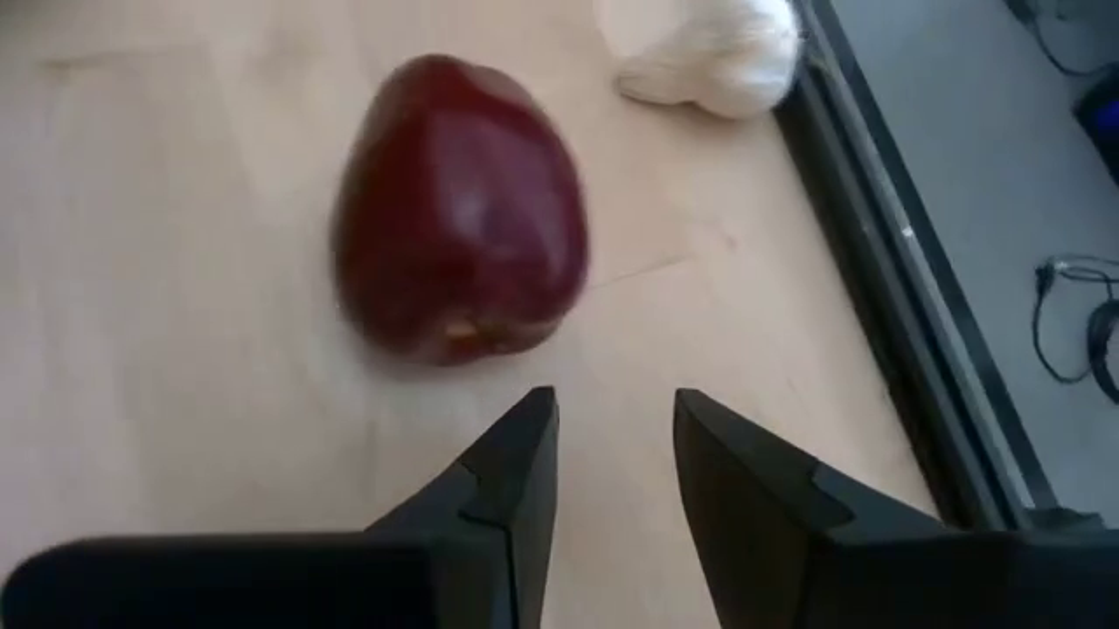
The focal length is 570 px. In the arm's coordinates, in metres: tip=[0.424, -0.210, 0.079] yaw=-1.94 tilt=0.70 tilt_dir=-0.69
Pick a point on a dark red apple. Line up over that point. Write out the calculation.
Dark red apple: pixel (460, 228)
Going straight down, the gripper lands at: (531, 444)
Offset right in the picture: about -0.031 m
Offset up in the picture: about 0.043 m
Picture right, in the arm's axes = (cos(yaw), sin(yaw)) = (cos(-1.94), sin(-1.94)) = (-0.361, -0.933)
Picture up, in the arm's axes = (-sin(yaw), cos(yaw)) = (0.933, -0.361)
Move = offset right * picture right + offset up * picture up = -0.031 * (-0.361, -0.933) + 0.043 * (0.933, -0.361) = (0.051, 0.013) m
Target = tip + move = (0.424, -0.210) + (0.051, 0.013) = (0.475, -0.197) m
Length of the move = sqrt(0.051^2 + 0.013^2) = 0.053 m
Lined up to begin with (within 0.02 m)? 0.053 >= 0.02, so no
